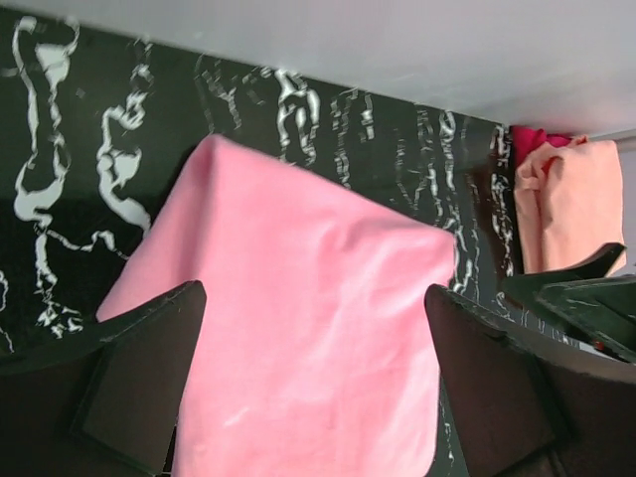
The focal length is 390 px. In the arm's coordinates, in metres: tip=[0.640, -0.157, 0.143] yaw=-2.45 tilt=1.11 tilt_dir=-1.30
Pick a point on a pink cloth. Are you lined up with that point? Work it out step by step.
Pink cloth: pixel (314, 378)
Where the gripper would land if lowered straight down: (189, 285)
Error right in the picture ≈ 0.086 m
Error up in the picture ≈ -0.065 m
Picture right, in the arm's axes = (cos(yaw), sin(yaw)) = (cos(-2.45), sin(-2.45)) = (-0.770, -0.638)
Picture up, in the arm's axes = (-sin(yaw), cos(yaw)) = (0.638, -0.770)
Move = error right × picture right + error up × picture up = 0.086 × (-0.770, -0.638) + (-0.065) × (0.638, -0.770) = (-0.108, -0.005) m
Target = tip + move = (0.640, -0.157) + (-0.108, -0.005) = (0.532, -0.162) m
Distance to move = √((-0.108)² + (-0.005)²) = 0.108 m
Lined up (within 0.02 m)? 0.108 ≥ 0.02, so no
